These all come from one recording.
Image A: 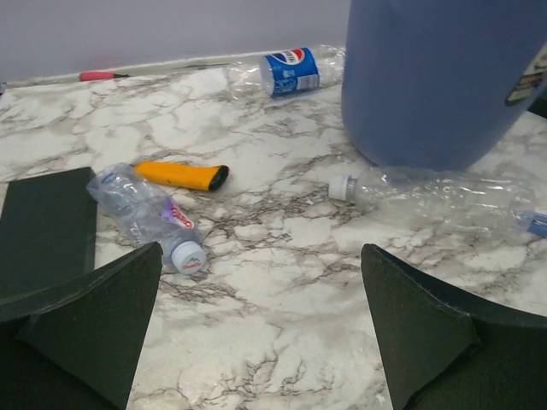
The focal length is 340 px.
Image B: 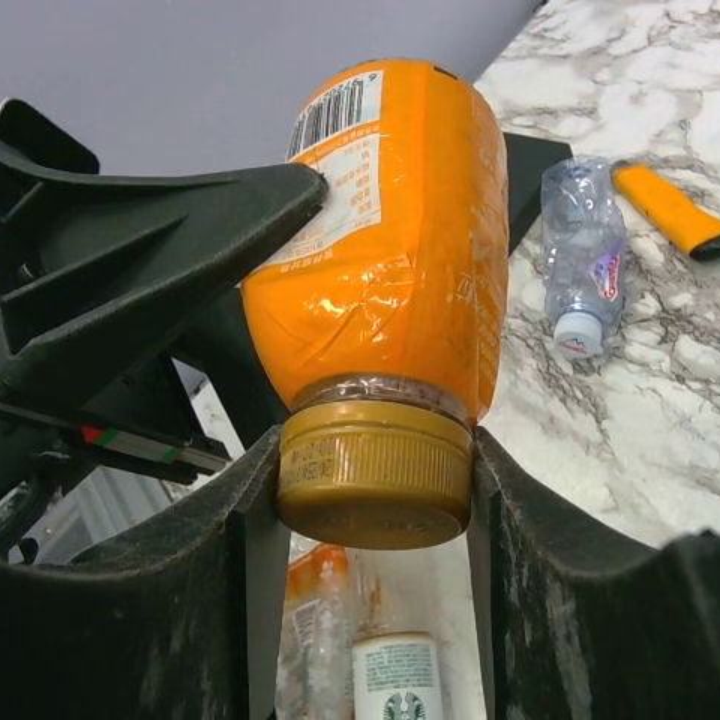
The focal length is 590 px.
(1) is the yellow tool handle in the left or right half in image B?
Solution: right
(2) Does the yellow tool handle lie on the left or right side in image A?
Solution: left
